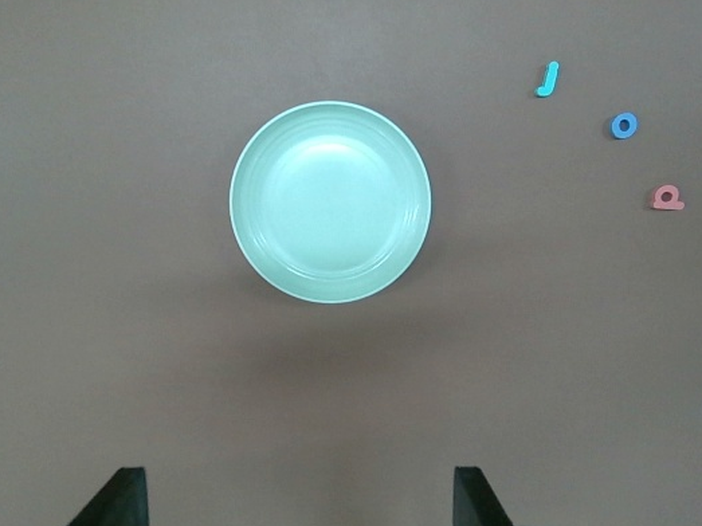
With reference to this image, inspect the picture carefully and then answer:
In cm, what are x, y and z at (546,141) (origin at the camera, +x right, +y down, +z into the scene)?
(19.6, -12.1, 53.1)

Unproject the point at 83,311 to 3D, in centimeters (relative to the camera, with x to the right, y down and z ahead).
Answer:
(-28.7, 5.3, 54.6)

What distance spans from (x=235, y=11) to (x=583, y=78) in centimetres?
34.2

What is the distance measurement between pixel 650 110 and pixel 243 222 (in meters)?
0.420

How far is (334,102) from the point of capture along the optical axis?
1.594ft

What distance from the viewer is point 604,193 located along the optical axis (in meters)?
0.545

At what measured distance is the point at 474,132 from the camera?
0.526 meters

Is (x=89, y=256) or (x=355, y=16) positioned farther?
(x=89, y=256)

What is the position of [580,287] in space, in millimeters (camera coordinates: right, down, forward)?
(247, 27, 566)

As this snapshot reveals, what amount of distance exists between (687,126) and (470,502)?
0.546 meters

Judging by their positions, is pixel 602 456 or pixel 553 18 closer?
pixel 553 18

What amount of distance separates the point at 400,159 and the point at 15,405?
1.653 ft

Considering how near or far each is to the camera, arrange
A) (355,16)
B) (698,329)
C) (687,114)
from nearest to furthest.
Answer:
(355,16) → (687,114) → (698,329)

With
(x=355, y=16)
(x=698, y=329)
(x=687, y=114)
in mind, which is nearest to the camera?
(x=355, y=16)

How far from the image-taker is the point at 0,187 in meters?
0.515

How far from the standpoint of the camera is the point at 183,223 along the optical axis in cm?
53.1

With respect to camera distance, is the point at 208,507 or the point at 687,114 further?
the point at 208,507

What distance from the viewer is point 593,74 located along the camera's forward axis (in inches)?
20.45

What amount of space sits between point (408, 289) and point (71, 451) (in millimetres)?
429

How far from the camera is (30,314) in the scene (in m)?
0.544

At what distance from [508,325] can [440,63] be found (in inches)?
11.05

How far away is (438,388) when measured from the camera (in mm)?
583

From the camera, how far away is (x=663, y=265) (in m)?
0.564
